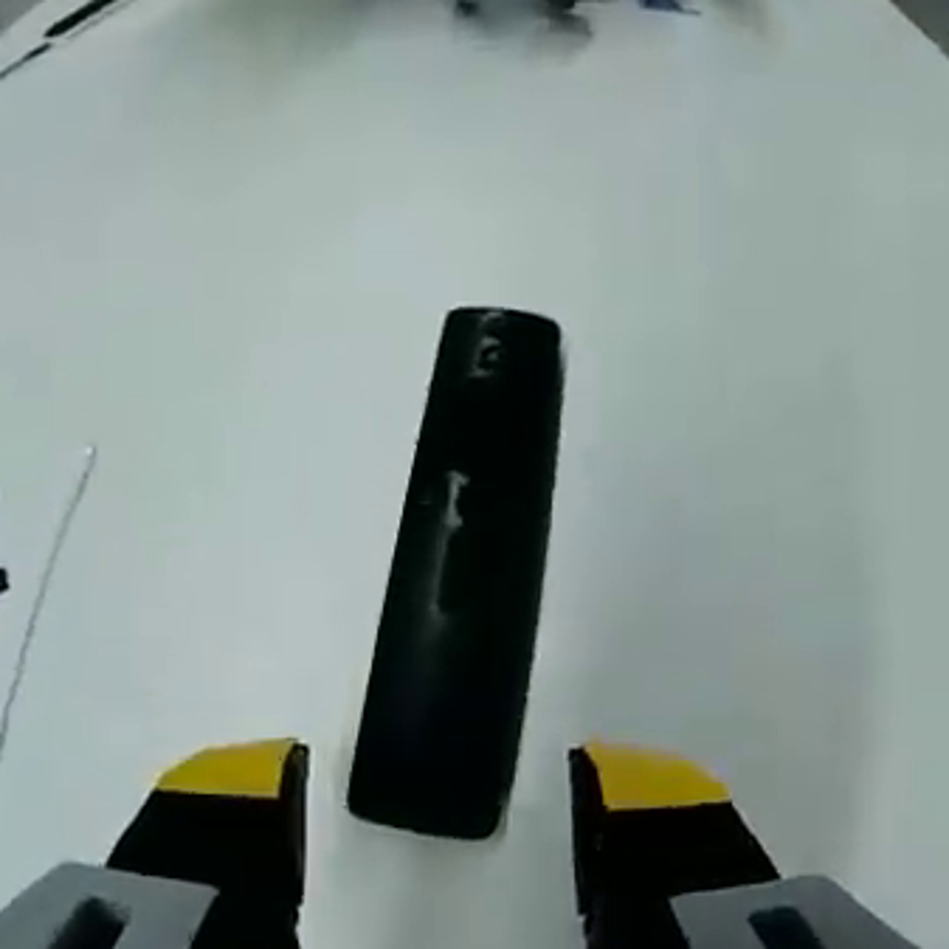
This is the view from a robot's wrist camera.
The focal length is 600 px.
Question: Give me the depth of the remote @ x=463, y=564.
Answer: 16.0 centimeters.

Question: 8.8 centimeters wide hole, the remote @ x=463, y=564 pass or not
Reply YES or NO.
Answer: YES.

